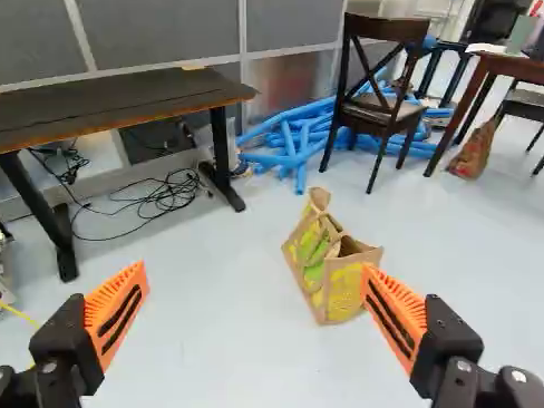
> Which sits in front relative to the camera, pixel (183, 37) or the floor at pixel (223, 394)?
floor at pixel (223, 394)
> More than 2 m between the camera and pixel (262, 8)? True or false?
False
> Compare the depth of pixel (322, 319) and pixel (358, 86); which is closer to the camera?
pixel (322, 319)
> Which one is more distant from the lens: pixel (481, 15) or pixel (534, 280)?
pixel (481, 15)
